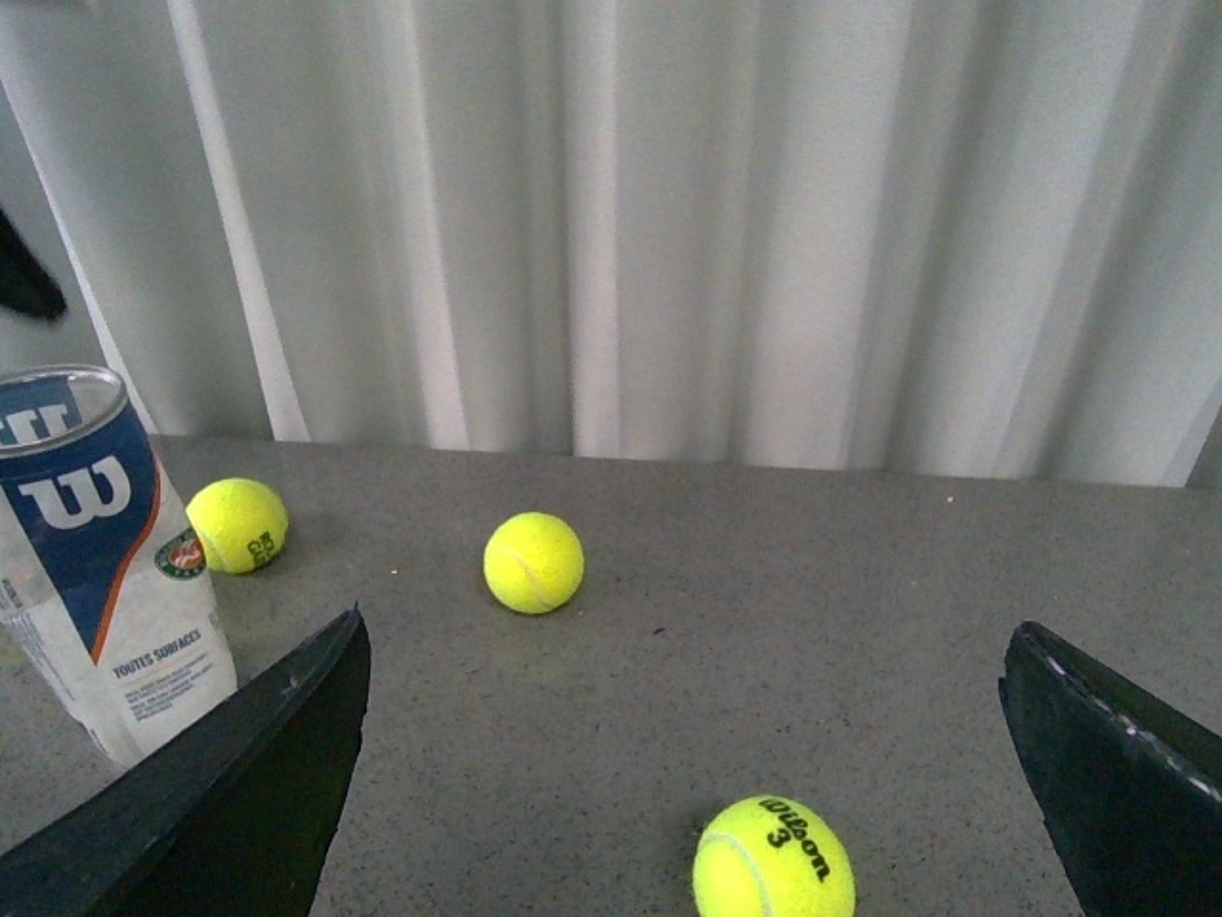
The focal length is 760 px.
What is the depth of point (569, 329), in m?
0.668
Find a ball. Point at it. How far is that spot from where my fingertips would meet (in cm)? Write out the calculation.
Where the fingertips would meet: at (671, 638), depth ≈ 10.0 cm
Ball: at (770, 858), depth ≈ 30.5 cm
Forward = object depth - fingertip depth = 30.5 - 10.0 = 20.5 cm
Right of the fingertips ≈ 5.6 cm
Down from the fingertips ≈ 13.5 cm
Total distance = √(forward² + right² + down²) = √(20.5² + 5.6² + 13.5²) = 25.2 cm
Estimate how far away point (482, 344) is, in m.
0.670
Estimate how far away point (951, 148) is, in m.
0.584
